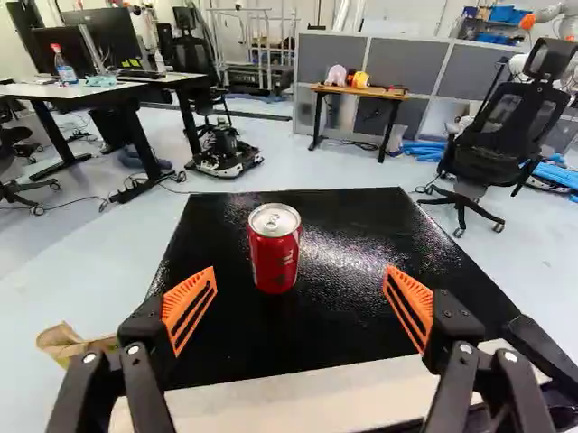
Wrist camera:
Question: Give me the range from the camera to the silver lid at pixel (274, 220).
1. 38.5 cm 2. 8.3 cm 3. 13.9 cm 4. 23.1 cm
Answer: 4.

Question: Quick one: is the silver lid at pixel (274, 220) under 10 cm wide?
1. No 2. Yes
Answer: 2.

